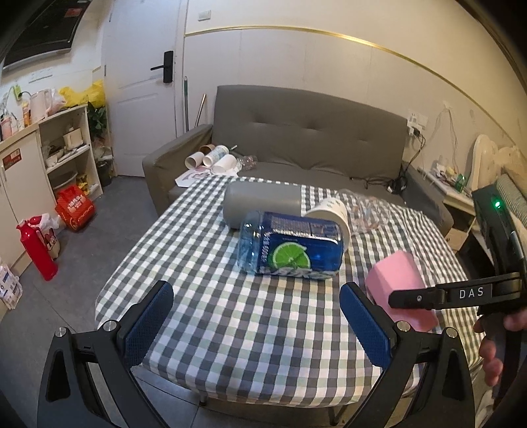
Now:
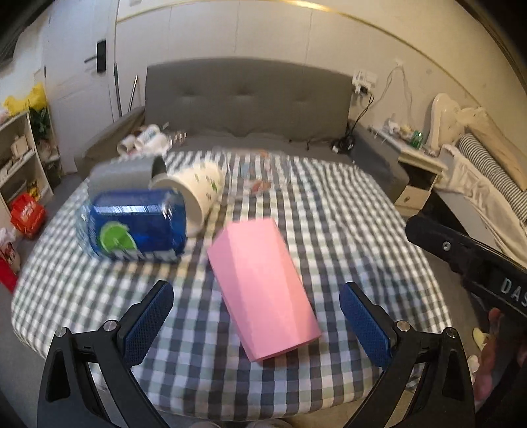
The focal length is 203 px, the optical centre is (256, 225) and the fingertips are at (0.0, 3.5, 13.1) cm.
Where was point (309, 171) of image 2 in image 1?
[394, 214]
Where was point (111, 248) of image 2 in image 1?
[282, 265]
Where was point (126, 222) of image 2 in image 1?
[304, 244]
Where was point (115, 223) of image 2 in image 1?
[293, 243]
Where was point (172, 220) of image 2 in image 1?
[341, 247]
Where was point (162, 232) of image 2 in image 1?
[335, 256]
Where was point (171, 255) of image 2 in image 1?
[331, 275]
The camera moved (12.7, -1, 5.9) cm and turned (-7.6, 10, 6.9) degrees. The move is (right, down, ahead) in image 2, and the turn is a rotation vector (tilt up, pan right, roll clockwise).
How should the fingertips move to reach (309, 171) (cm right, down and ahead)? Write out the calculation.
In image 1: (394, 214)
Lens distortion: too large to triangulate
Estimated depth ≈ 33.6 cm
Right of the camera ≈ 9.3 cm
Down from the camera ≈ -9.4 cm
Offset = (right, down, depth) - fingertips = (9.3, -9.4, 33.6) - (0.0, 3.5, 13.1) = (9.3, -12.9, 20.5) cm
Between the fingers? no
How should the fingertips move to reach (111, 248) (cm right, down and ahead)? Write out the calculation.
In image 1: (282, 265)
Lens distortion: too large to triangulate
Estimated depth ≈ 15.1 cm
Right of the camera ≈ -13.2 cm
Down from the camera ≈ 2.1 cm
Offset = (right, down, depth) - fingertips = (-13.2, 2.1, 15.1) - (0.0, 3.5, 13.1) = (-13.2, -1.4, 2.0) cm
Between the fingers? no
